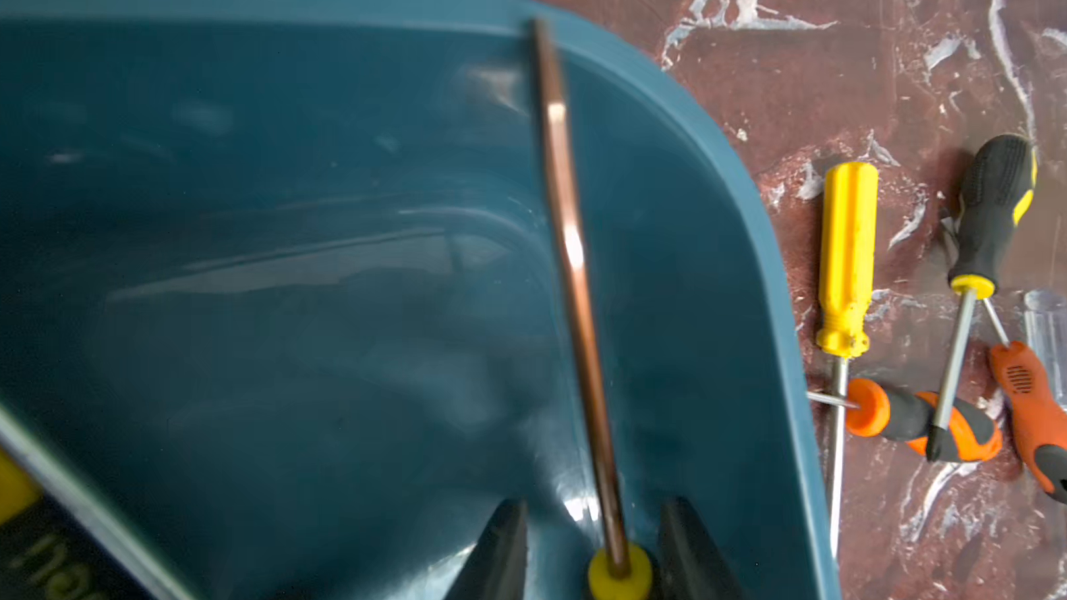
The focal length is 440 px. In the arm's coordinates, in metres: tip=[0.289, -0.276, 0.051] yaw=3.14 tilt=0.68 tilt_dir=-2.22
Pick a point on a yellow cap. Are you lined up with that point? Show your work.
Yellow cap: at (620, 598)
Going straight down, the gripper lands at: (591, 516)
Gap right in the picture ≈ 0.002 m
Gap up in the picture ≈ -0.012 m
Picture right, in the arm's axes = (cos(yaw), sin(yaw)) = (cos(3.14), sin(3.14)) = (-1.000, 0.002)
Picture up, in the arm's axes = (-sin(yaw), cos(yaw)) = (-0.002, -1.000)
Move = gap right * picture right + gap up * picture up = 0.002 * (-1.000, 0.002) + (-0.012) * (-0.002, -1.000) = (-0.002, 0.012) m
Target = tip + move = (0.289, -0.276) + (-0.002, 0.012) = (0.287, -0.264) m
Length of the move = sqrt((-0.002)^2 + 0.012^2) = 0.012 m
Lined up (within 0.02 m)? 0.012 < 0.02, so yes
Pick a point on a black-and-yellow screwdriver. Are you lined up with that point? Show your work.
Black-and-yellow screwdriver: at (998, 183)
Going straight down, the gripper lands at: (591, 516)
Gap right in the picture ≈ 0.212 m
Gap up in the picture ≈ 0.090 m
Picture right, in the arm's axes = (cos(yaw), sin(yaw)) = (cos(3.14), sin(3.14)) = (-1.000, 0.002)
Picture up, in the arm's axes = (-sin(yaw), cos(yaw)) = (-0.002, -1.000)
Move = gap right * picture right + gap up * picture up = 0.212 * (-1.000, 0.002) + 0.090 * (-0.002, -1.000) = (-0.212, -0.090) m
Target = tip + move = (0.289, -0.276) + (-0.212, -0.090) = (0.077, -0.366) m
Length of the move = sqrt((-0.212)^2 + (-0.090)^2) = 0.230 m
Lined up (within 0.02 m)? 0.230 >= 0.02, so no
